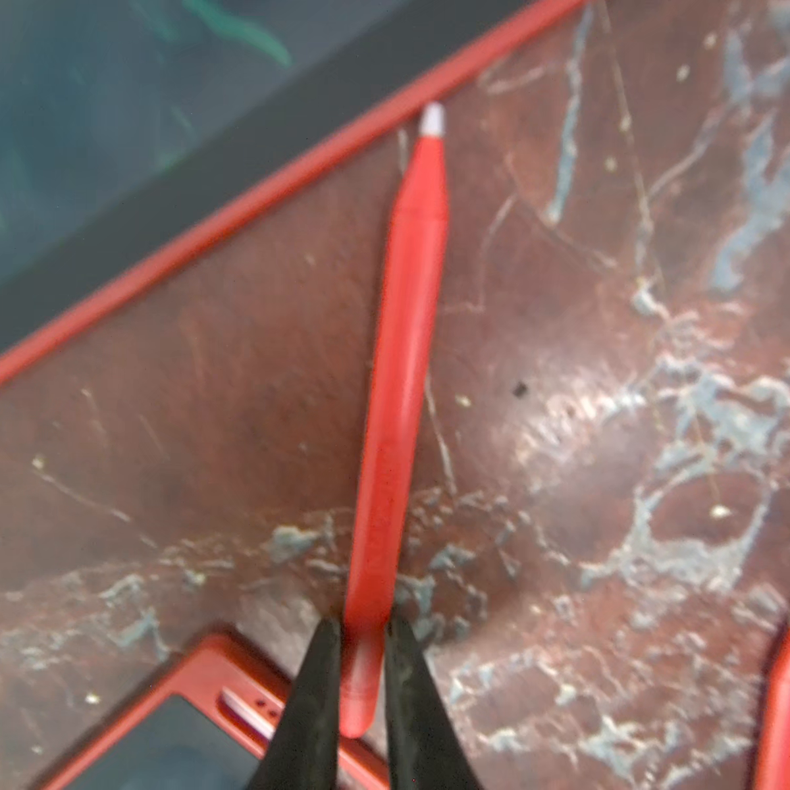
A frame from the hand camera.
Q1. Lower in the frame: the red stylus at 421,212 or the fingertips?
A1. the fingertips

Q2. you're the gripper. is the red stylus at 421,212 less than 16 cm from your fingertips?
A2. yep

